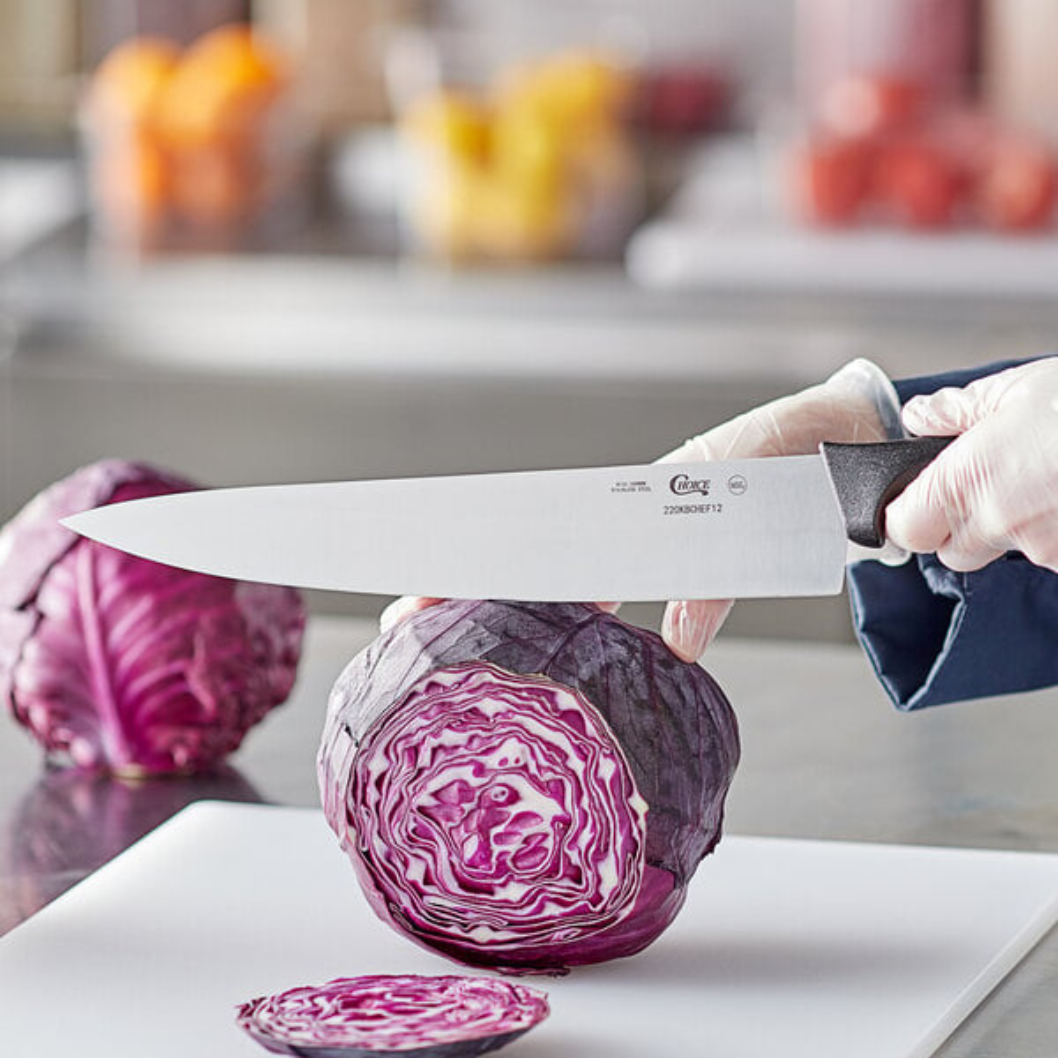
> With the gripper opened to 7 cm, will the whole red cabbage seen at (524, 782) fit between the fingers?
no
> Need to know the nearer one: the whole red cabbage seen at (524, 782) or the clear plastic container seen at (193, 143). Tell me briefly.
That would be the whole red cabbage.
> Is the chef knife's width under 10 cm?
yes
